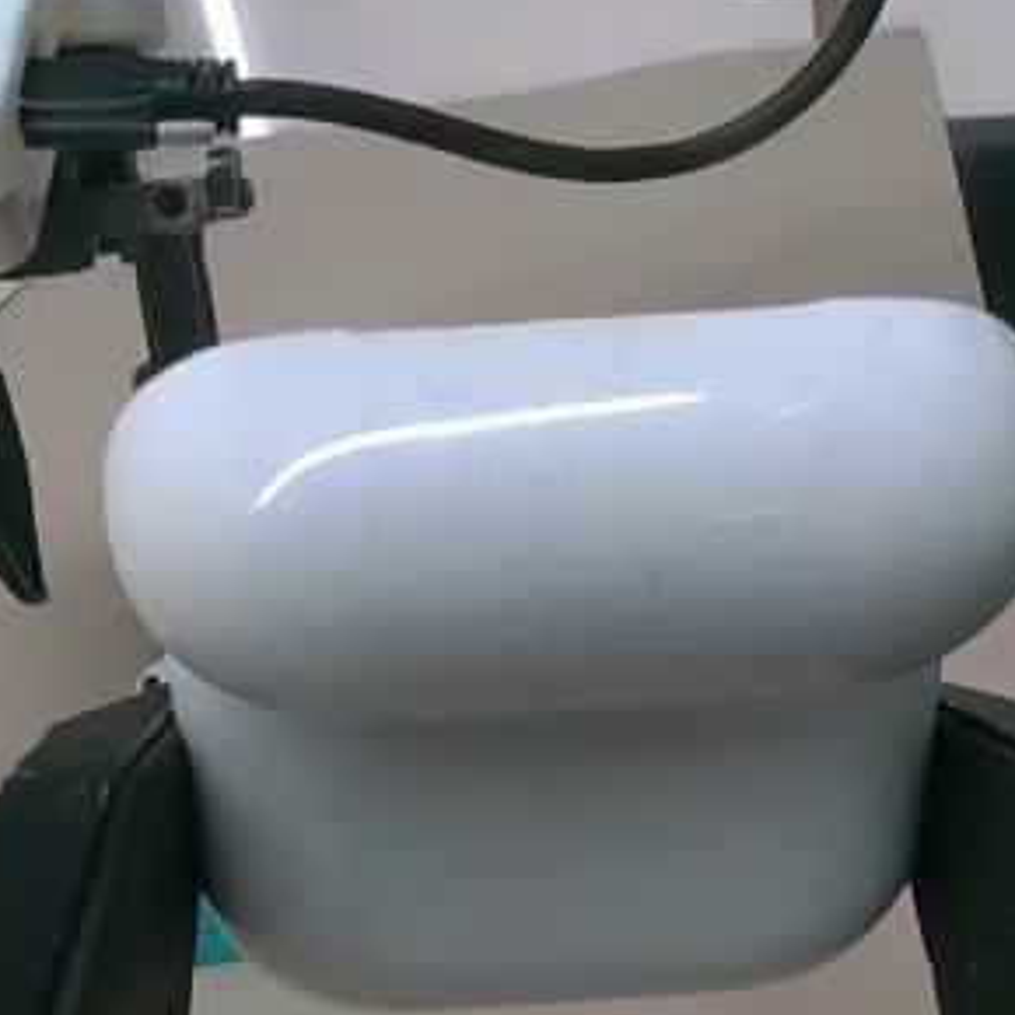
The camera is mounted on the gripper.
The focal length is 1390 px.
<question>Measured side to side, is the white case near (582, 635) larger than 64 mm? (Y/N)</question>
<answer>N.</answer>
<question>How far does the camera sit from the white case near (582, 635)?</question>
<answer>The depth is 7.1 cm.</answer>
